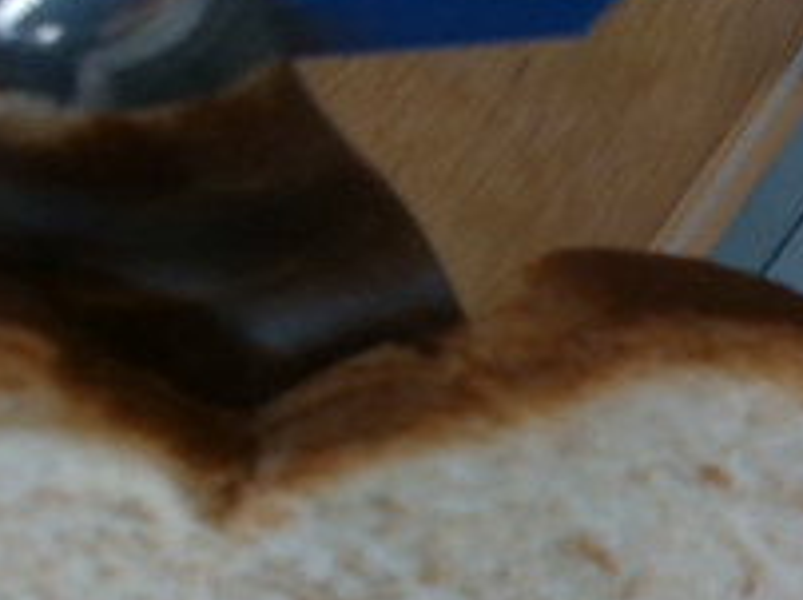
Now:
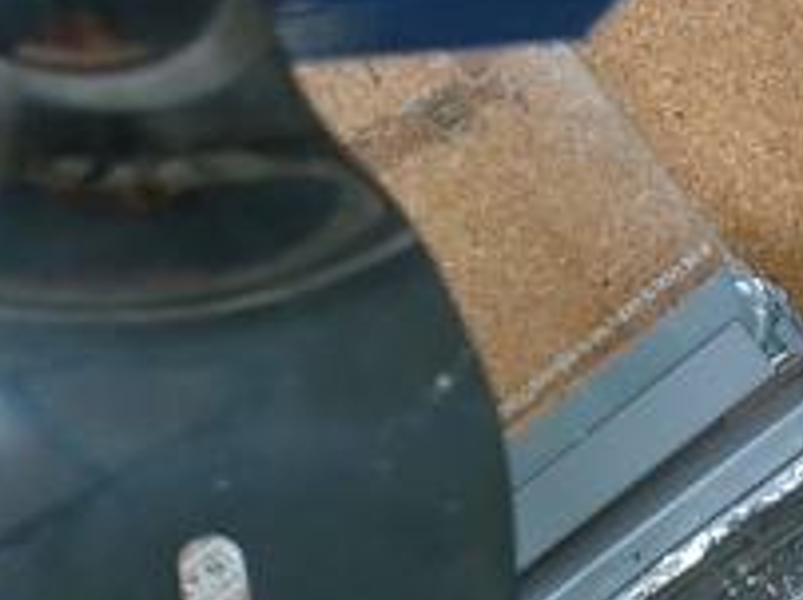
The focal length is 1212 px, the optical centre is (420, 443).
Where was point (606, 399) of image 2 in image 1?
out of view
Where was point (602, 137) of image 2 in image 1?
out of view
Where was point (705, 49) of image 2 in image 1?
out of view
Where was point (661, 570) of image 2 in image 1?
out of view
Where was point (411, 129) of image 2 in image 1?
out of view
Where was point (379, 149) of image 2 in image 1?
out of view
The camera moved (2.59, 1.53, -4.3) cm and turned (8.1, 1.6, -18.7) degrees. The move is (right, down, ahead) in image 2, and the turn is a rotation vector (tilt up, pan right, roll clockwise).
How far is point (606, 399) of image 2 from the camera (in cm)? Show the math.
Same point in image 1: out of view, so can't triangulate
Estimated depth: about 24.7 cm
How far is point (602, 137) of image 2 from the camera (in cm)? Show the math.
Same point in image 1: out of view, so can't triangulate
Estimated depth: about 29.5 cm
